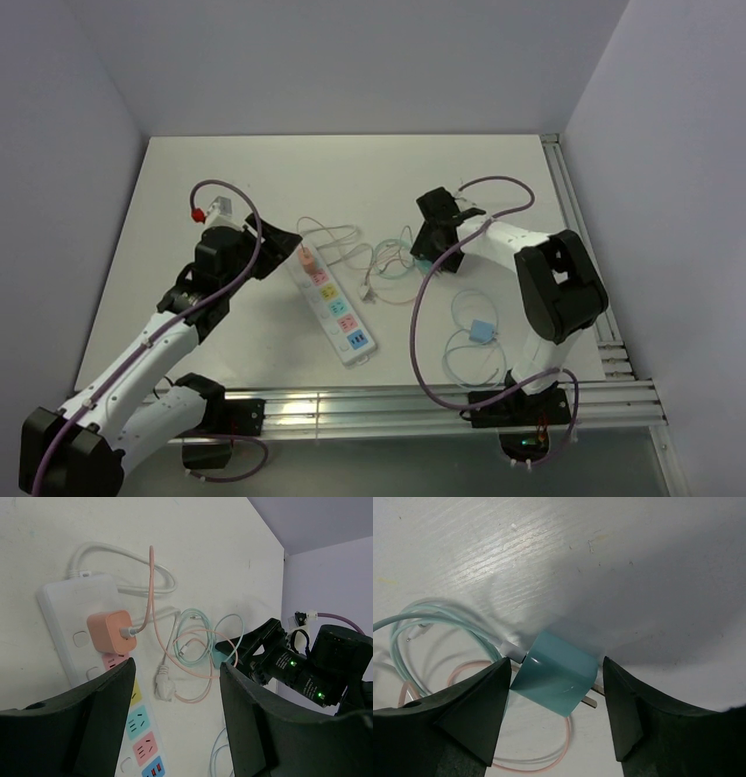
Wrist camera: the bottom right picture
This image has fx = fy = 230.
Prompt: How wide is the teal plug at (555, 681), so I know how far to open the claw?
1. 0.281 m 2. 0.040 m 3. 0.077 m 4. 0.147 m
Response: 2

Prompt: Quick one: depth of the teal plug at (555, 681)?
1. 0.273 m 2. 1.185 m 3. 0.131 m 4. 0.569 m
Response: 3

